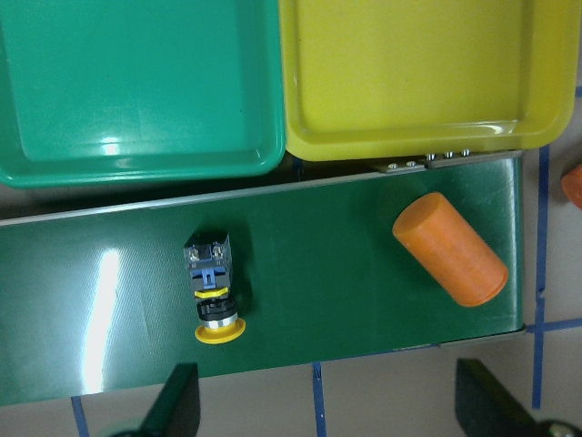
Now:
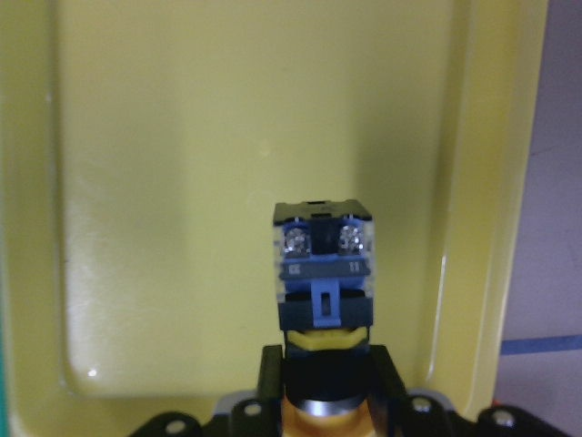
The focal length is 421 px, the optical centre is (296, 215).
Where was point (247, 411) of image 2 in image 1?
on the gripper
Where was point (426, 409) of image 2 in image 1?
on the gripper
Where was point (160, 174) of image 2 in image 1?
out of view
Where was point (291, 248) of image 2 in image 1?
moved
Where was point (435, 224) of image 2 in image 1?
out of view
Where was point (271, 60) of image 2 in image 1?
out of view
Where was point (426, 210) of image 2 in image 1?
out of view
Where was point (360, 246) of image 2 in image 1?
moved
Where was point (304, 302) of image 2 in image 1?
moved
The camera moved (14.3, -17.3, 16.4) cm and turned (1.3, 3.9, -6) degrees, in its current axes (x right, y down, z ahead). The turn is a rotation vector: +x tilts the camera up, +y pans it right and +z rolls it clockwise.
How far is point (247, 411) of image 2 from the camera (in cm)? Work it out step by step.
Match in image 1: it moves with the camera, so can't triangulate
Depth by eye ≈ 11.2 cm
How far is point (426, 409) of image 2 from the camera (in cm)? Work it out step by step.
Match in image 1: it moves with the camera, so can't triangulate
Depth by eye ≈ 11.1 cm
